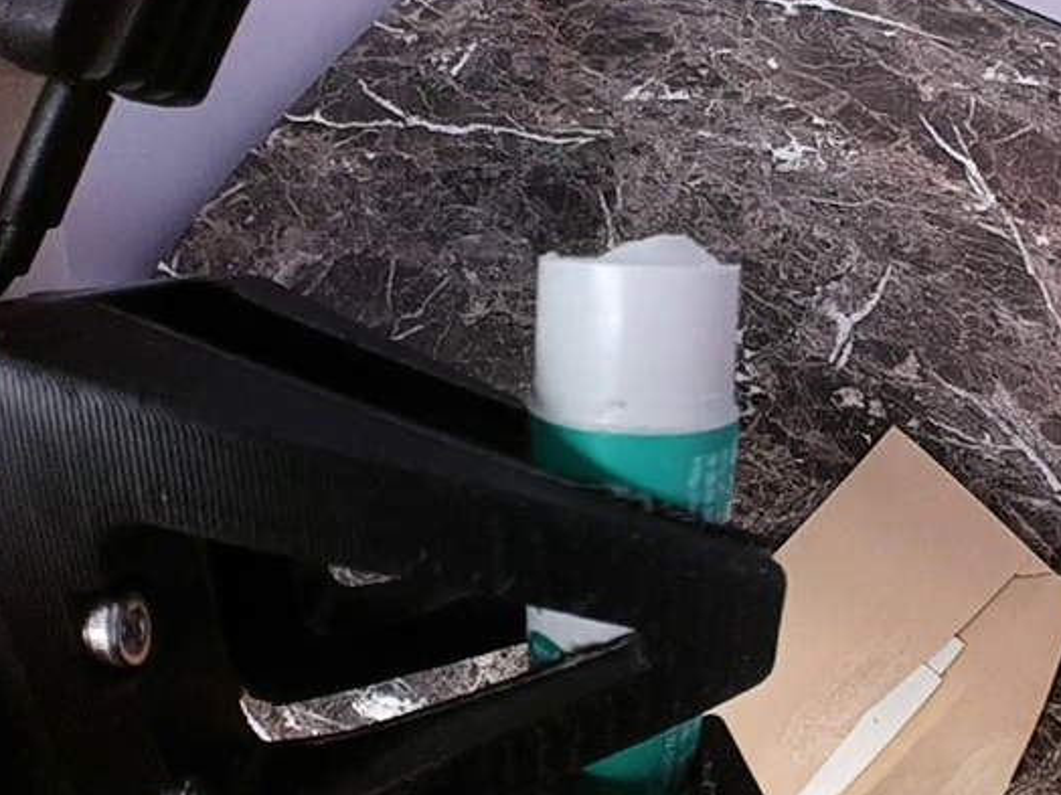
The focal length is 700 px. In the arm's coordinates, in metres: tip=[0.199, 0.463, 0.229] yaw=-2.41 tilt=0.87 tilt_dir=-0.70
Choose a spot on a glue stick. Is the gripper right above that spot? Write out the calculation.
Glue stick: at (634, 363)
Spot straight below the gripper: (611, 745)
Gap right in the picture ≈ 0.010 m
Gap up in the picture ≈ 0.041 m
Picture right, in the arm's axes = (cos(yaw), sin(yaw)) = (cos(-2.41), sin(-2.41)) = (-0.744, -0.668)
Picture up, in the arm's axes = (-sin(yaw), cos(yaw)) = (0.668, -0.744)
Move = gap right * picture right + gap up * picture up = 0.010 * (-0.744, -0.668) + 0.041 * (0.668, -0.744) = (0.020, -0.037) m
Goal = tip + move = (0.199, 0.463) + (0.020, -0.037) = (0.219, 0.426) m
Length of the move = sqrt(0.020^2 + (-0.037)^2) = 0.042 m
Lined up (within 0.02 m)? 0.042 >= 0.02, so no
